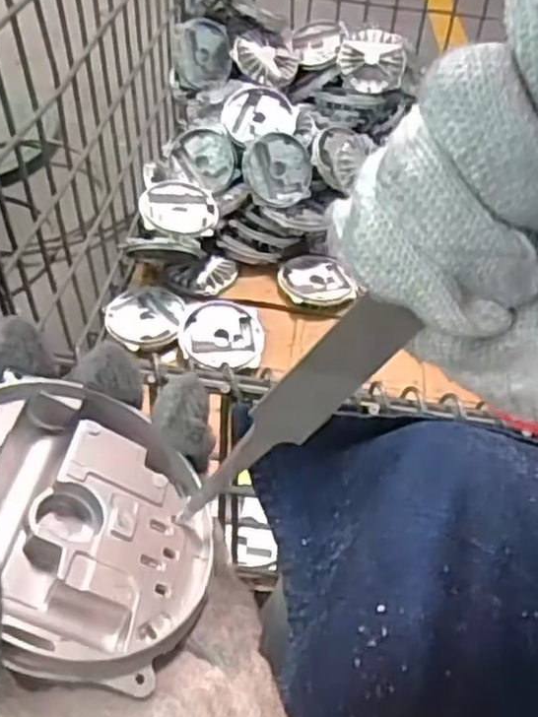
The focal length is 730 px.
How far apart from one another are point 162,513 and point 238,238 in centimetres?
83.8

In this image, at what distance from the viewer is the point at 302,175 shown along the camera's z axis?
1.081 meters

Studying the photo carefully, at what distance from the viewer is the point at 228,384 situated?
1.606 feet

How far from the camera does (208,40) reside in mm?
1215

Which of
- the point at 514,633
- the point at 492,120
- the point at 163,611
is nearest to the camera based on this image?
the point at 492,120

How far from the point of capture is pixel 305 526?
479mm

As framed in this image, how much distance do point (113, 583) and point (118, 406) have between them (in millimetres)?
74

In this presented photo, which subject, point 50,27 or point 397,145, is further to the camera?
point 50,27

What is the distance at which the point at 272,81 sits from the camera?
3.951 feet

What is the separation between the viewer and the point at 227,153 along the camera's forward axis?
3.676ft

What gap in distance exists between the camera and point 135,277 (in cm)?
105.5

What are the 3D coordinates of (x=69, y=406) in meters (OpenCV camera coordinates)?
(-0.078, 0.018, 0.286)

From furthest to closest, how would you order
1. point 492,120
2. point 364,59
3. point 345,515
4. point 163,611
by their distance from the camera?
1. point 364,59
2. point 345,515
3. point 163,611
4. point 492,120

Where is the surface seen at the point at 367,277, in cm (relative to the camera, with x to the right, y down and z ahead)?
(2.8, -2.4, 21.0)

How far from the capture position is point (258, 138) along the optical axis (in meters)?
1.083

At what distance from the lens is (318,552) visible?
457 millimetres

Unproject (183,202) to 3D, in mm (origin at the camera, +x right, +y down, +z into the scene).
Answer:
(-125, -231, 1068)

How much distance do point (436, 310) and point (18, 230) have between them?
2.101ft

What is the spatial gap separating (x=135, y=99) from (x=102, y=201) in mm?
193

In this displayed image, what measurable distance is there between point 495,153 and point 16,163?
630 millimetres

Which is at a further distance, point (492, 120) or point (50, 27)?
point (50, 27)

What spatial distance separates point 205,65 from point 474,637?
106.9cm

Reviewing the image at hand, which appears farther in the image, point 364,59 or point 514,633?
point 364,59
